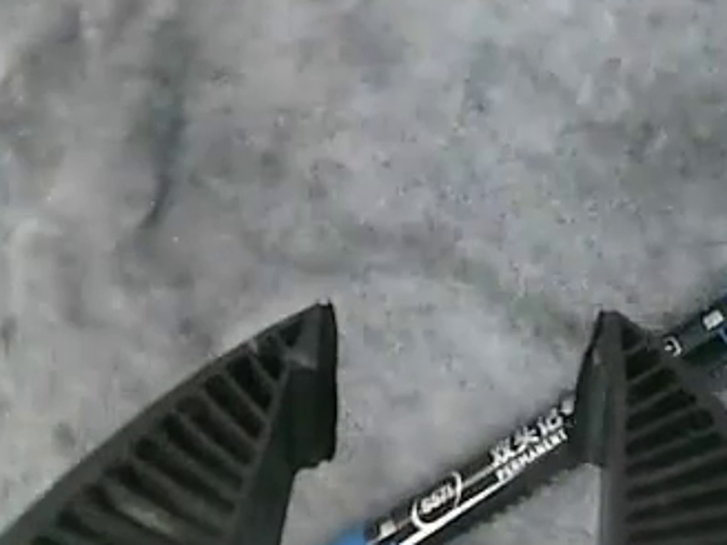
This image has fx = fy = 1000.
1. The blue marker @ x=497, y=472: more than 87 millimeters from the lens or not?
Yes
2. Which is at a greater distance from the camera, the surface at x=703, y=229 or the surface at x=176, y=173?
The surface at x=176, y=173, by depth.
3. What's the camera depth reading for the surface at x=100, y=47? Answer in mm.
203 millimeters from the camera.
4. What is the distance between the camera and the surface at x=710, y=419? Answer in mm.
About 108 millimeters from the camera.
